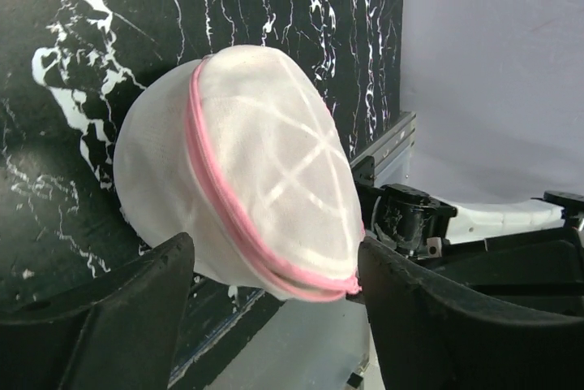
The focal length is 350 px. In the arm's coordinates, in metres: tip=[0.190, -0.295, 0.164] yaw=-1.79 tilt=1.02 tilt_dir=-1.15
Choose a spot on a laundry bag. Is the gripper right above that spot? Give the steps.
Laundry bag: pixel (232, 171)
Going straight down, the gripper lands at: (226, 223)
Gap right in the image ≈ 0.008 m
Gap up in the image ≈ 0.023 m
Image right, in the arm's axes = (cos(yaw), sin(yaw)) = (cos(-1.79), sin(-1.79)) = (-0.217, -0.976)
Image up, in the arm's axes = (-sin(yaw), cos(yaw)) = (0.976, -0.217)
Move = gap right × image right + gap up × image up = 0.008 × (-0.217, -0.976) + 0.023 × (0.976, -0.217) = (0.021, -0.013) m
Target = tip + move = (0.190, -0.295) + (0.021, -0.013) = (0.211, -0.308) m
Length of the move = √(0.021² + (-0.013)²) = 0.025 m
Lined up (within 0.02 m)? 0.025 ≥ 0.02, so no
